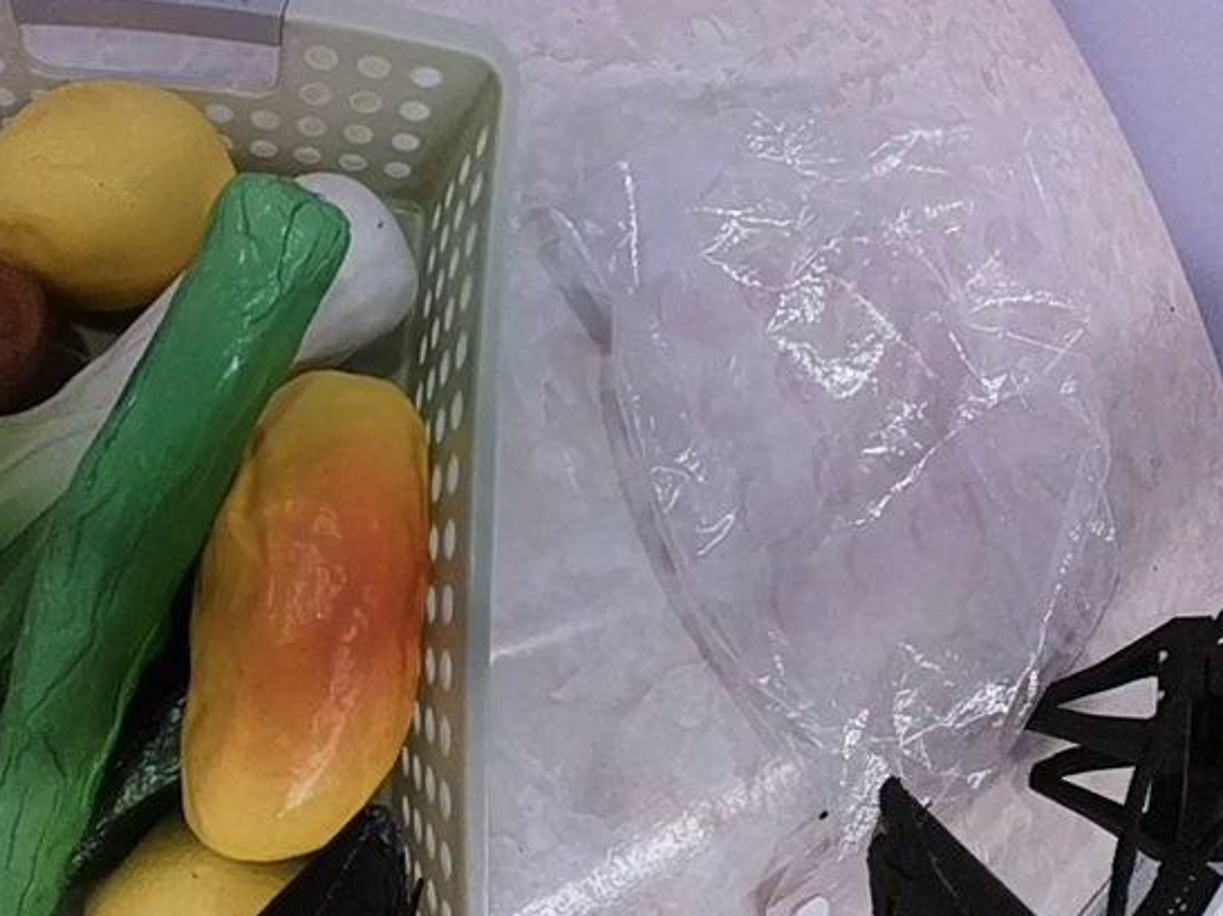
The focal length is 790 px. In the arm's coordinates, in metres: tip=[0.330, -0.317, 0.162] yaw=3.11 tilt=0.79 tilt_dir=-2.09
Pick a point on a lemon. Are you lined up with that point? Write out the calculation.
Lemon: at (95, 191)
Spot straight below the gripper: (493, 762)
Error right in the picture ≈ -0.103 m
Error up in the picture ≈ 0.131 m
Picture right, in the arm's axes = (cos(yaw), sin(yaw)) = (cos(3.11), sin(3.11)) = (-1.000, 0.032)
Picture up, in the arm's axes = (-sin(yaw), cos(yaw)) = (-0.032, -1.000)
Move = error right × picture right + error up × picture up = -0.103 × (-1.000, 0.032) + 0.131 × (-0.032, -1.000) = (0.099, -0.134) m
Goal = tip + move = (0.330, -0.317) + (0.099, -0.134) = (0.429, -0.451) m
Length of the move = √(0.099² + (-0.134)²) = 0.167 m
Lined up (within 0.02 m)? 0.167 ≥ 0.02, so no
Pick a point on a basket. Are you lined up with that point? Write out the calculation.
Basket: at (393, 99)
Spot straight below the gripper: (493, 762)
Error right in the picture ≈ -0.027 m
Error up in the picture ≈ 0.171 m
Picture right, in the arm's axes = (cos(yaw), sin(yaw)) = (cos(3.11), sin(3.11)) = (-1.000, 0.032)
Picture up, in the arm's axes = (-sin(yaw), cos(yaw)) = (-0.032, -1.000)
Move = error right × picture right + error up × picture up = -0.027 × (-1.000, 0.032) + 0.171 × (-0.032, -1.000) = (0.022, -0.172) m
Goal = tip + move = (0.330, -0.317) + (0.022, -0.172) = (0.352, -0.489) m
Length of the move = √(0.022² + (-0.172)²) = 0.173 m
Lined up (within 0.02 m)? 0.173 ≥ 0.02, so no
